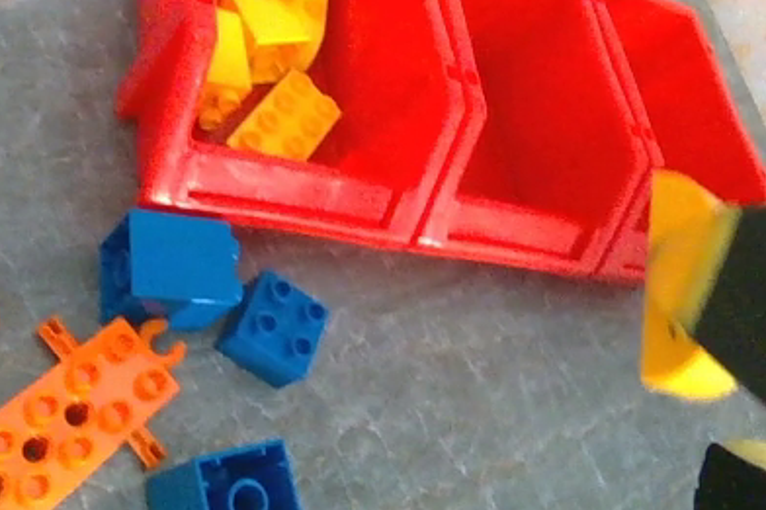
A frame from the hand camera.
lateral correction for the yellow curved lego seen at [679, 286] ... 9.5 centimeters right
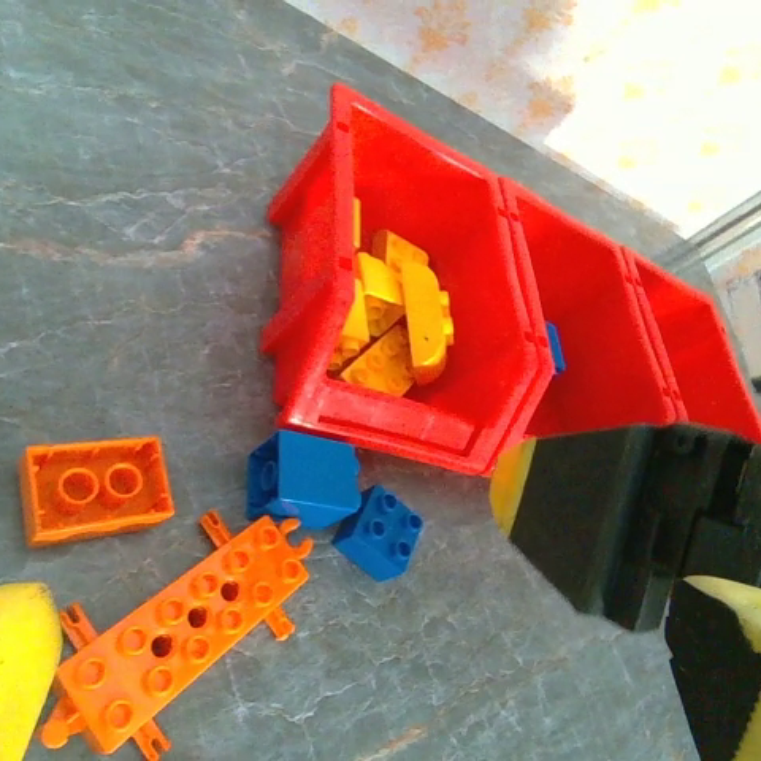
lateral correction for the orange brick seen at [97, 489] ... 9.5 centimeters left
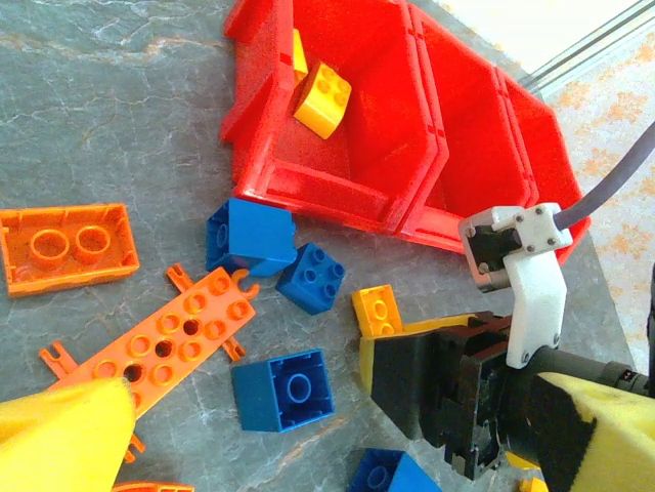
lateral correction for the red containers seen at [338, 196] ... 0.6 centimeters right
